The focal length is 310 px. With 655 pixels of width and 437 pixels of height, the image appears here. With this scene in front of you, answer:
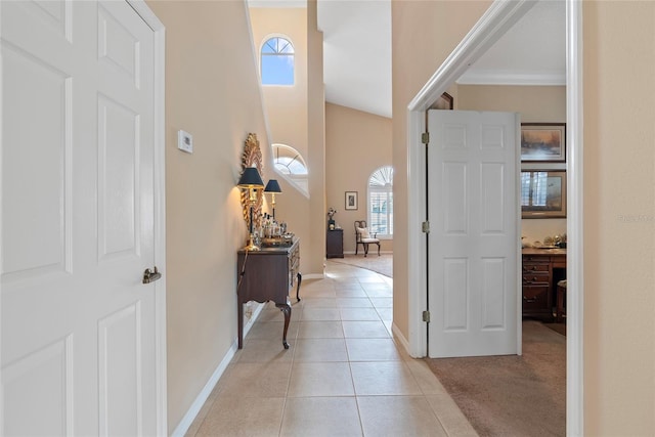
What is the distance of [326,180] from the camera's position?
9555mm

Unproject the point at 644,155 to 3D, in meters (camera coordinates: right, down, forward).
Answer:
(0.81, -0.16, 0.79)

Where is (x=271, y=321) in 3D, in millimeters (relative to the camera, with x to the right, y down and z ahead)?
(-620, 1149, 3445)

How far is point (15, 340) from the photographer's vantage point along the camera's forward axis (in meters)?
0.78

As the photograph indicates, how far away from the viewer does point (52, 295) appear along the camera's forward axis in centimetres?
89

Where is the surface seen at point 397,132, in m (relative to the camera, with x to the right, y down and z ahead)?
(0.68, -0.83, 3.00)

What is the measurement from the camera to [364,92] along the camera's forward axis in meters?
8.46

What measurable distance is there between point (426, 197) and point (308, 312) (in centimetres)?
207

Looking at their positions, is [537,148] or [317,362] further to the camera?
[537,148]

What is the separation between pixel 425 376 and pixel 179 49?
2.67 meters

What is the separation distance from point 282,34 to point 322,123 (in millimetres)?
2247

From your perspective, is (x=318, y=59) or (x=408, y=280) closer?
(x=408, y=280)

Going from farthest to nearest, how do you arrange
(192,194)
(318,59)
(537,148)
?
(318,59), (537,148), (192,194)

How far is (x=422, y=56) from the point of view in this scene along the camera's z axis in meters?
2.34

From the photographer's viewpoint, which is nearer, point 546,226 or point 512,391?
point 512,391

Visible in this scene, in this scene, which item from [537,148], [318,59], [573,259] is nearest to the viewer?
[573,259]

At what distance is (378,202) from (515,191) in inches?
282

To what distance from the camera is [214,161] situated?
7.41ft

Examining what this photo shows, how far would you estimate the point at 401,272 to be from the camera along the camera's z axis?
2.90m

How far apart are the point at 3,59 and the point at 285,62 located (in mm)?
6808

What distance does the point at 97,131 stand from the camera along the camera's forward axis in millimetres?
1071

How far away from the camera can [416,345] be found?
2549 mm

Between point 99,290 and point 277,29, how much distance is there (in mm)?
7165
